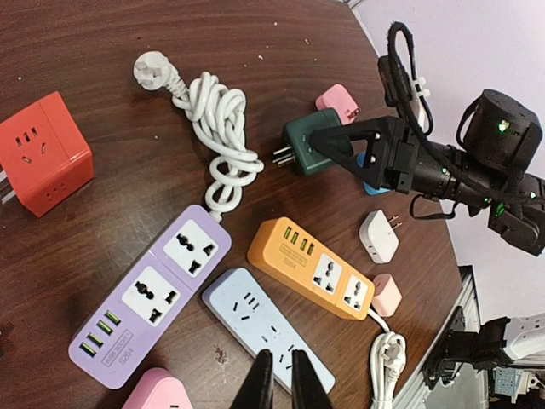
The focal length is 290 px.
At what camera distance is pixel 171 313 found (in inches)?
7.70

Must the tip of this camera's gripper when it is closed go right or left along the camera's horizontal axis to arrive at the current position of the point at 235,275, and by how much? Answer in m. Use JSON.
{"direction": "left", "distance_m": 0.038}

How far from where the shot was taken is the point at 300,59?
1.235ft

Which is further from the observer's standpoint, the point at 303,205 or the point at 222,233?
the point at 303,205

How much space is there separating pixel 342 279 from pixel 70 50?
372 millimetres

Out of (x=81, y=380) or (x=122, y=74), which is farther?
(x=122, y=74)

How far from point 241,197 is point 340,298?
0.487 ft

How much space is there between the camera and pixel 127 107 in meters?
0.23

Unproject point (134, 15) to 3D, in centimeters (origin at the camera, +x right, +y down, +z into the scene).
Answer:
(-16.3, -22.2, 24.2)

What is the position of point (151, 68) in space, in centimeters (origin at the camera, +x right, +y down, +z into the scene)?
(-11.1, -12.4, 20.8)

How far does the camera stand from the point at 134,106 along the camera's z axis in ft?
0.77

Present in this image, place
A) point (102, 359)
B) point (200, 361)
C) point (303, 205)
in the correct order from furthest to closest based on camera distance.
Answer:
point (303, 205)
point (200, 361)
point (102, 359)

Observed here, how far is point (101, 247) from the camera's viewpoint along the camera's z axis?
0.659ft

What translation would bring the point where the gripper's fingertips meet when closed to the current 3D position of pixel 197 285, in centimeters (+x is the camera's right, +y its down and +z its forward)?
(-6.5, 0.4, 11.9)

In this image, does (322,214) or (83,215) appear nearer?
(83,215)

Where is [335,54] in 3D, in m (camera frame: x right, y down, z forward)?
(0.094, -0.268, 0.431)

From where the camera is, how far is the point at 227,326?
230 millimetres

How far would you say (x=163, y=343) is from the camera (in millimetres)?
213

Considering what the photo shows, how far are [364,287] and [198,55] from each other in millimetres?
326

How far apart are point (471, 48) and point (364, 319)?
1.796 feet

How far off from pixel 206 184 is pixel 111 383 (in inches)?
7.55

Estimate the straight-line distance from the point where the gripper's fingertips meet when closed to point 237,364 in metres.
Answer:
0.18

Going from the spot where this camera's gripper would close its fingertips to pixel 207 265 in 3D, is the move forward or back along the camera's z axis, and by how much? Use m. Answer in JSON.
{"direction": "forward", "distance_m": 0.127}

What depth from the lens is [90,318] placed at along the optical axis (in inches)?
6.37

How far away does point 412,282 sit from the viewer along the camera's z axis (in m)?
0.43

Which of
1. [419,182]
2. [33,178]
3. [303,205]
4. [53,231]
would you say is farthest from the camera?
[303,205]

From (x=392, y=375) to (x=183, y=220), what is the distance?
33.9 cm
